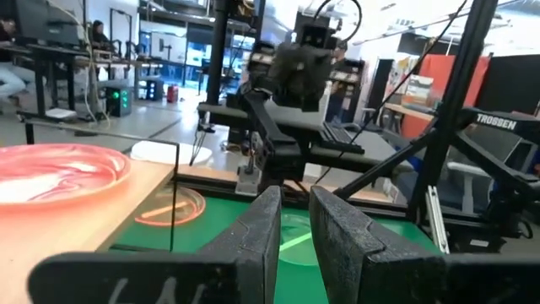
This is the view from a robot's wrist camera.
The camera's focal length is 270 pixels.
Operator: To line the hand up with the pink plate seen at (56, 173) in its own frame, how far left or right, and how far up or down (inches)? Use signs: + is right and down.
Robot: (-9.6, 2.5)
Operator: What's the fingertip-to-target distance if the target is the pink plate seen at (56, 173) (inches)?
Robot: 11.9
